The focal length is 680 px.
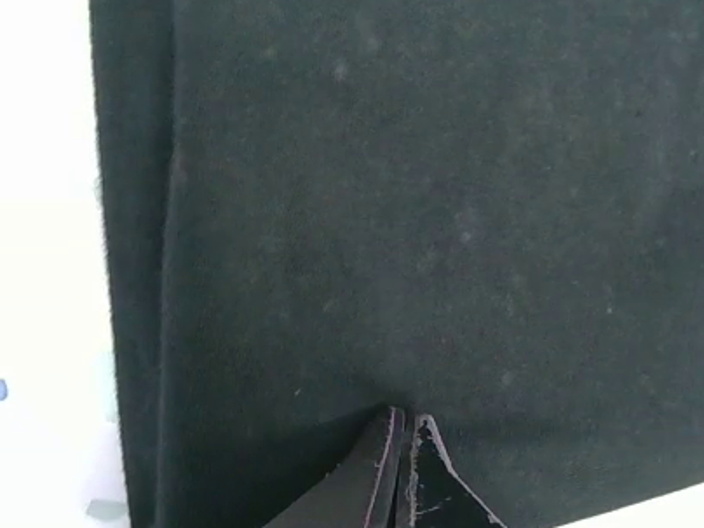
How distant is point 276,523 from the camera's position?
8.7 cm

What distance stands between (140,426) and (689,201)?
144 millimetres

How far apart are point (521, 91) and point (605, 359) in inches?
2.98

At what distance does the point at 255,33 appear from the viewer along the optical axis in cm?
12.1

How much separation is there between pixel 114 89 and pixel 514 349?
10.3cm

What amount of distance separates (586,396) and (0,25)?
0.492ft

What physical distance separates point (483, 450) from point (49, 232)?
0.354 ft

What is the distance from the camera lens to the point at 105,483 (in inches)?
5.02

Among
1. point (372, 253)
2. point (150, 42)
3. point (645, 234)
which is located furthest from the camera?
point (645, 234)

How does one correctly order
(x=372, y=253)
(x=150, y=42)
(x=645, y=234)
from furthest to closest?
1. (x=645, y=234)
2. (x=372, y=253)
3. (x=150, y=42)

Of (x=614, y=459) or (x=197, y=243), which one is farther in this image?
(x=614, y=459)

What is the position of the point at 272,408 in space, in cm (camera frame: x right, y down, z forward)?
(-1.6, 2.9, 13.7)

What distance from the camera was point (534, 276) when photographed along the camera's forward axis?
6.31 inches

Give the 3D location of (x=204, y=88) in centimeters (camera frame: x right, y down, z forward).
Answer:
(-2.4, -2.9, 11.9)

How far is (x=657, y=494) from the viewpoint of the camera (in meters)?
0.203

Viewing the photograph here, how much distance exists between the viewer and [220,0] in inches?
4.59

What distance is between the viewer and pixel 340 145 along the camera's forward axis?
0.438 ft

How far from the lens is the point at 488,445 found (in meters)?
0.166

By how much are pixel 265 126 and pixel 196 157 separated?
0.54 inches

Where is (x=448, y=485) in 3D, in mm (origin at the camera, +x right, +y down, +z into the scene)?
(14, 33, 97)

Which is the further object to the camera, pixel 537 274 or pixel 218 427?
pixel 537 274

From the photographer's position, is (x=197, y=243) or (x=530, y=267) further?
(x=530, y=267)

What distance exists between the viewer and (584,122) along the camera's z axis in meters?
0.155
